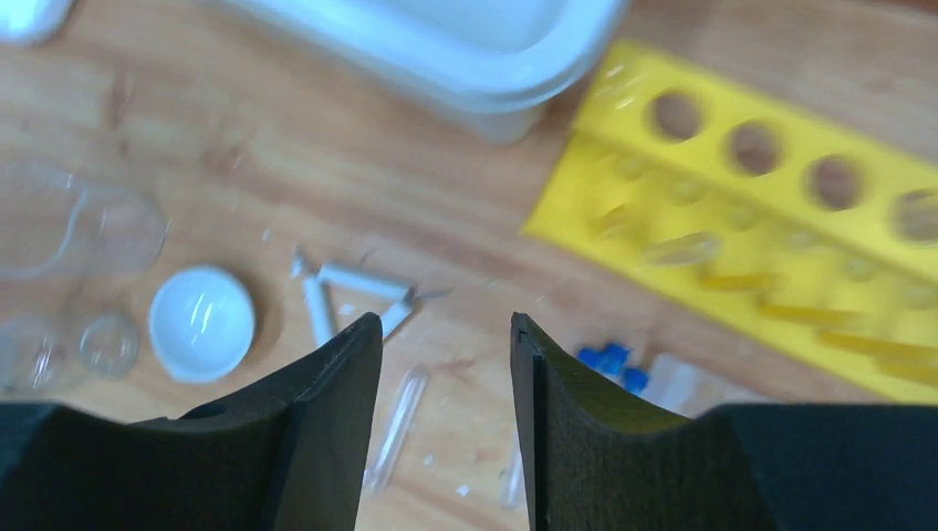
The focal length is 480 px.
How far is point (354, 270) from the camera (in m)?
0.286
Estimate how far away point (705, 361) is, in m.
0.263
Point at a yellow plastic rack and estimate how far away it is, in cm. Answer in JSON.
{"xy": [767, 242], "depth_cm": 24.9}
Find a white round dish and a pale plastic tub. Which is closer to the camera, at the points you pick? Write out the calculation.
White round dish: pixel (204, 306), depth ≈ 27.8 cm
Pale plastic tub: pixel (477, 58), depth ≈ 13.7 cm
Depths: 13.7 < 27.8
Answer: pale plastic tub
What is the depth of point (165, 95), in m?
0.309
